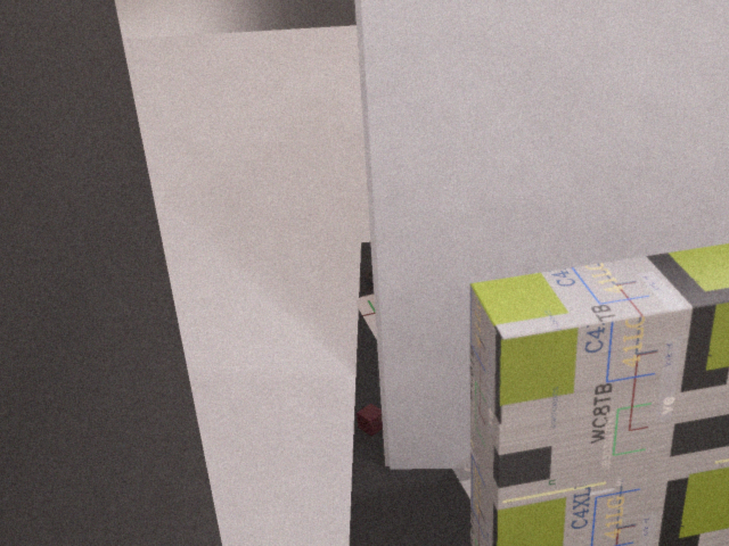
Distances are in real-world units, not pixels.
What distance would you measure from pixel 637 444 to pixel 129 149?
750 millimetres

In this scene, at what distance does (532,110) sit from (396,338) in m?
0.224

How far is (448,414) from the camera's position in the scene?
82.8 cm

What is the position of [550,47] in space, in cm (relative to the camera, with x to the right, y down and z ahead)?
(12.9, -15.7, 65.3)

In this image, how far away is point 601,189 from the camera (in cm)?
70.8

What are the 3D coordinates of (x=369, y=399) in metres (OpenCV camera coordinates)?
(0.005, 0.129, 0.953)

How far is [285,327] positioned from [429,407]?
1.942 m

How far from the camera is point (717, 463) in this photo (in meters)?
0.591

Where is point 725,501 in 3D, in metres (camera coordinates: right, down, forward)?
(0.233, 0.148, 0.610)

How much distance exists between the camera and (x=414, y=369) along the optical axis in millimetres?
804

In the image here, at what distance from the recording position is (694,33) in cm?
64.5

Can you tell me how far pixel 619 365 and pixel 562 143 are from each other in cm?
21.5

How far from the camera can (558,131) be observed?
0.686 meters

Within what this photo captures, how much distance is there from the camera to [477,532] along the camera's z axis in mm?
642

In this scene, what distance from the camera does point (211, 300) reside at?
2.892 metres

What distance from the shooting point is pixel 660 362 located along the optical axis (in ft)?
1.767

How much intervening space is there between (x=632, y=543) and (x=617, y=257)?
8.94 inches

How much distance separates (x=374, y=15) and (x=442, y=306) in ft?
0.806
